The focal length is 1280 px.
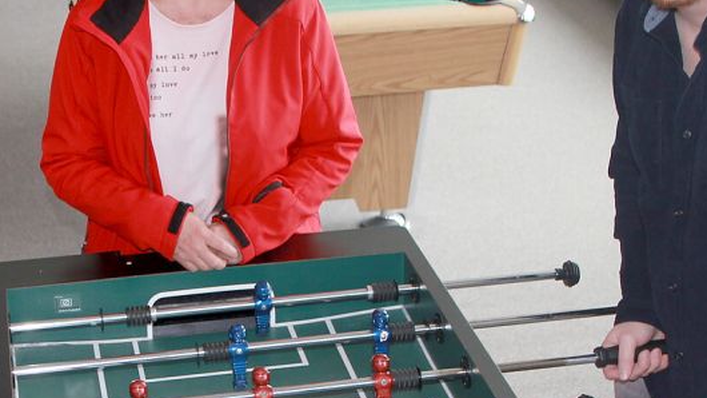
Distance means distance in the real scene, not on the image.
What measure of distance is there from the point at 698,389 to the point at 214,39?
3.39 feet

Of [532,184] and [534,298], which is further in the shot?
[532,184]

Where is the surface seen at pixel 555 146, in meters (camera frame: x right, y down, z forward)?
(0.73, -0.19, 4.69)

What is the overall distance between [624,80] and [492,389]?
0.55 meters

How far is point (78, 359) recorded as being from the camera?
73.5 inches

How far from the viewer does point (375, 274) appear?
6.77 feet

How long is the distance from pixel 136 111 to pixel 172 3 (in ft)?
0.70

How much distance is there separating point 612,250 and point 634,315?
200 cm

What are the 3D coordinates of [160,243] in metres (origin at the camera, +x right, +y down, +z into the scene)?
(-0.32, 0.07, 2.11)

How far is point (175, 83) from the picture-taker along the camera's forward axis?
7.59 ft

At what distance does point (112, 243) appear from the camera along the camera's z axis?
7.76 ft

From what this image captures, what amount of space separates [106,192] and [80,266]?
251 millimetres

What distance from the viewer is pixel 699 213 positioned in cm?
176

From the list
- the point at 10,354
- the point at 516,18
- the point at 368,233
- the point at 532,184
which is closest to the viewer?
the point at 10,354

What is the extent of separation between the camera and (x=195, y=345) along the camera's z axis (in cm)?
194

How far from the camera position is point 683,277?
1.83 meters

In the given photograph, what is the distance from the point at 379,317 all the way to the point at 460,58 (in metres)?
1.55

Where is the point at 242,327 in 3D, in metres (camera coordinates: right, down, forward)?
(-0.17, 0.19, 1.90)

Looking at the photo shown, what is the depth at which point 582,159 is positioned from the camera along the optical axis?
4.58 metres

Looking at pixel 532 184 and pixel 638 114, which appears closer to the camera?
pixel 638 114

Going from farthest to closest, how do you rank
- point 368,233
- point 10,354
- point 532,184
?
point 532,184 → point 368,233 → point 10,354

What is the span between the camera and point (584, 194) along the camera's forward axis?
4.32 metres
